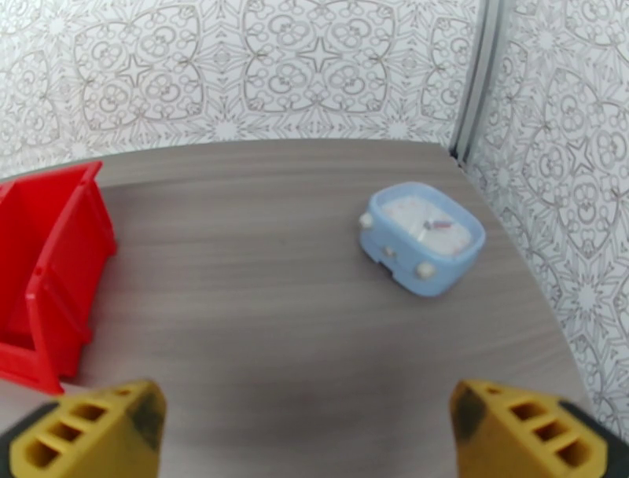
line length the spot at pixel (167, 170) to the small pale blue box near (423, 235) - 0.289 meters.
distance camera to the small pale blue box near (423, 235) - 0.231 meters.
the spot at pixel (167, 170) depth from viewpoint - 0.354 meters.
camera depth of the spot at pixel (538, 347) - 0.205 meters.
